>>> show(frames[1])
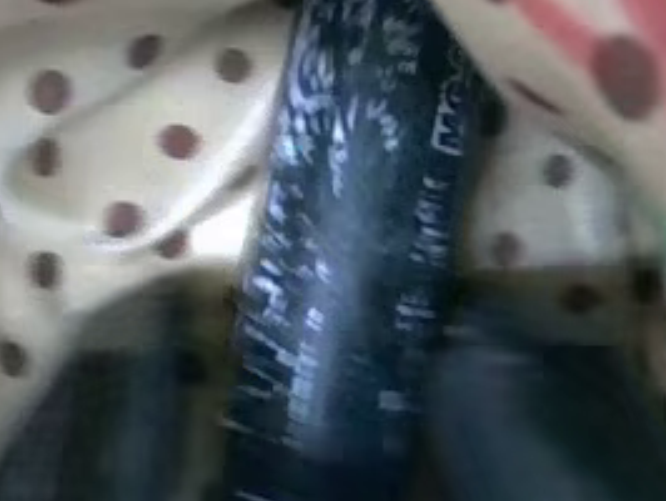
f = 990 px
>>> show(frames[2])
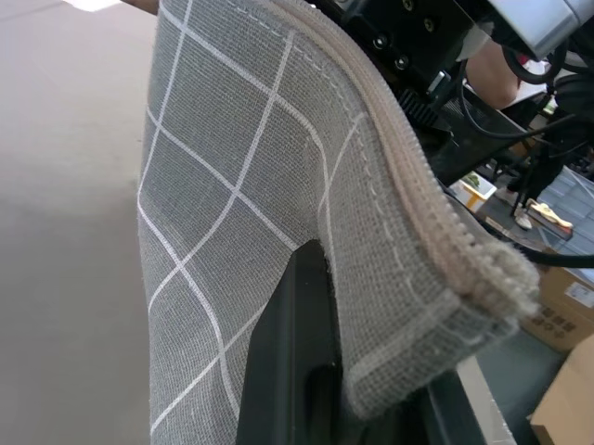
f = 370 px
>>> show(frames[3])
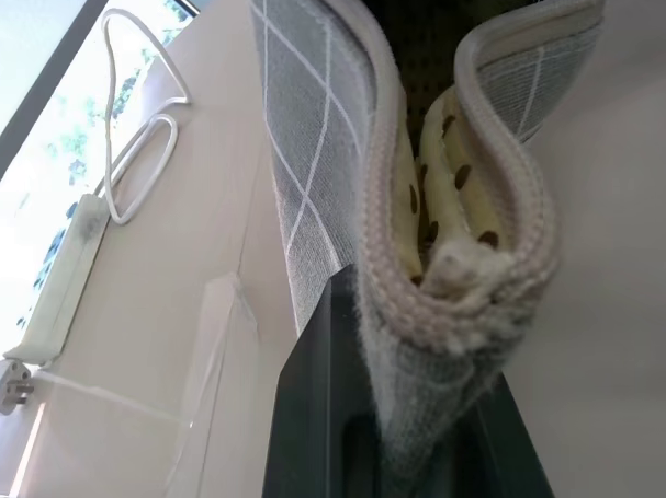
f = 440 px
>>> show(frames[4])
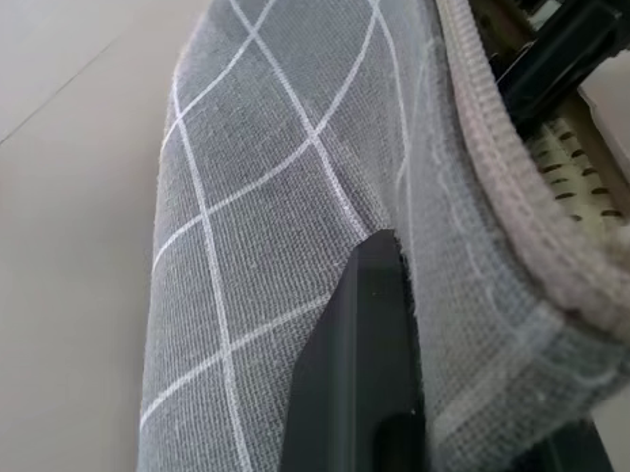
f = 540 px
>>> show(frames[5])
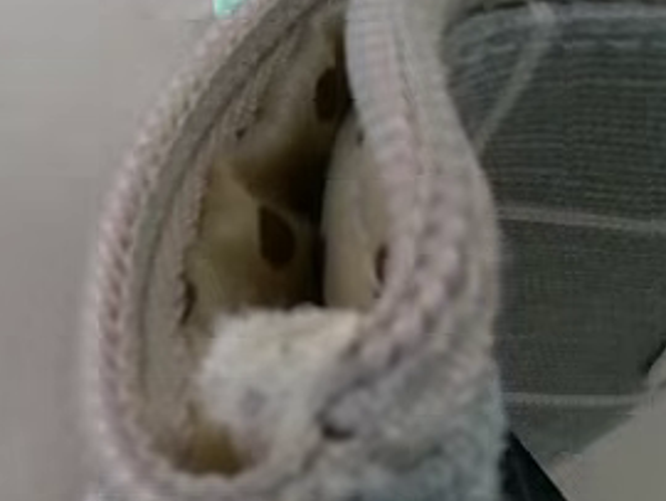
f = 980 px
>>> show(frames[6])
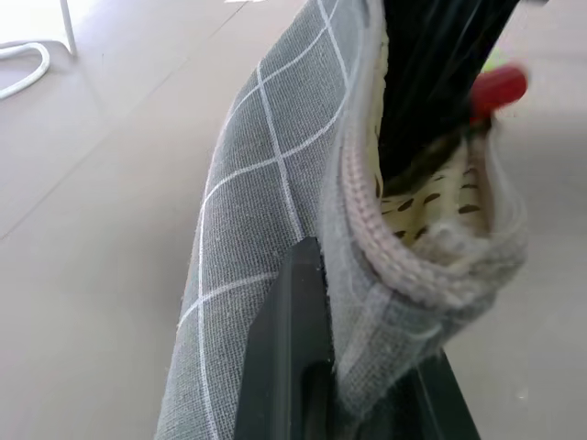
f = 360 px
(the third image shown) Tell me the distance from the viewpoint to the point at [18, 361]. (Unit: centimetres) roughly 39.5 cm
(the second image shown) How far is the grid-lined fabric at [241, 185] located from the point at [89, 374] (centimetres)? roughly 8.3 cm
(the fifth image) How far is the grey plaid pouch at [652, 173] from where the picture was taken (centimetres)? roughly 7.9 cm
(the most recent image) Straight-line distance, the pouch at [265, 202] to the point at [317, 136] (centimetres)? roughly 2.7 cm
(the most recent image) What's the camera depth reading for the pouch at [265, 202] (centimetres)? roughly 11.1 cm
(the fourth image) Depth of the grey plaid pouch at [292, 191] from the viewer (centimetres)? roughly 12.6 cm
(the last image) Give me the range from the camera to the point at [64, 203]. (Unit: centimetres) roughly 22.3 cm
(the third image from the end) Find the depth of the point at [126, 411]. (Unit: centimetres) roughly 12.7 cm
